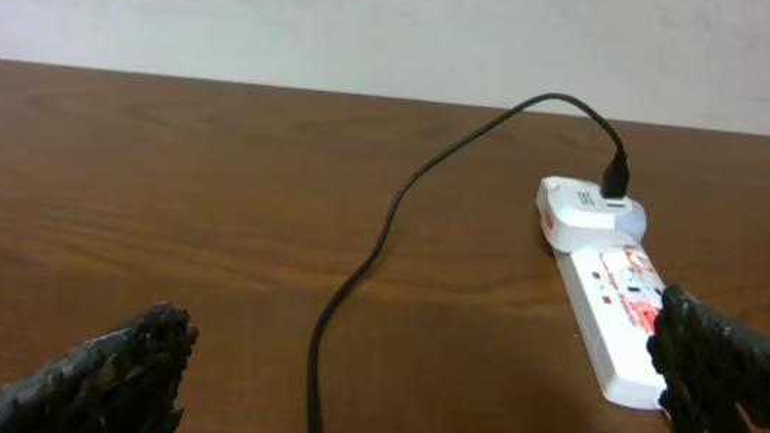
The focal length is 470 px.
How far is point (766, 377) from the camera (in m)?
0.061
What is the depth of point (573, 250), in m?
0.342
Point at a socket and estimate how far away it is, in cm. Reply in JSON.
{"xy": [615, 302], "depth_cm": 30.0}
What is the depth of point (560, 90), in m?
0.608
